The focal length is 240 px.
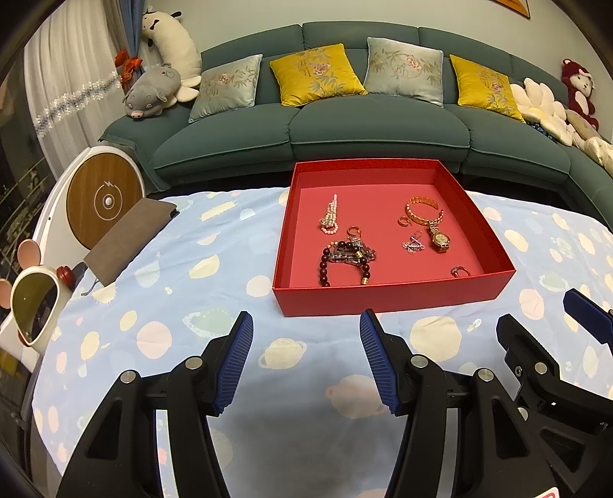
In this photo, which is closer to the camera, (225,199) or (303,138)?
(225,199)

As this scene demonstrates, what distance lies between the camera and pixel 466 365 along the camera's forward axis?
0.548 feet

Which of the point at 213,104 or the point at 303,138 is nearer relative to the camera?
the point at 303,138

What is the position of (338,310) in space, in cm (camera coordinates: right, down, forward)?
(2.9, 5.0, 21.8)

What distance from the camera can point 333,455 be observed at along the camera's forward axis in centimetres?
13.8

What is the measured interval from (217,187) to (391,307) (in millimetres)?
1136

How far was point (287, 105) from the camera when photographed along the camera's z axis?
96.0 cm

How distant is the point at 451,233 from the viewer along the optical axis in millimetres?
280

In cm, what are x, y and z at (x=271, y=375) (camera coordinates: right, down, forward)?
(-3.3, 10.6, 19.2)

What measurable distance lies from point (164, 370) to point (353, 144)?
0.842m

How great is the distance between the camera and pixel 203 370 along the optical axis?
0.069 meters

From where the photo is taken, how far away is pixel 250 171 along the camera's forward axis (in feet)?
3.171

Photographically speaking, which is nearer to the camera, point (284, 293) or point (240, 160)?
point (284, 293)

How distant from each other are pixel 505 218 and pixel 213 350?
1.411ft

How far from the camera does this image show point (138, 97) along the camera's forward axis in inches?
28.74

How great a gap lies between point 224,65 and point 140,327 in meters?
1.460

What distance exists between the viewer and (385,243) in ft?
0.932

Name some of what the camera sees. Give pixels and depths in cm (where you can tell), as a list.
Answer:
- pale pearl strand [330, 218]
- dark wooden bead bracelet [345, 261]
- shallow red cardboard tray [391, 297]: 19.9 cm
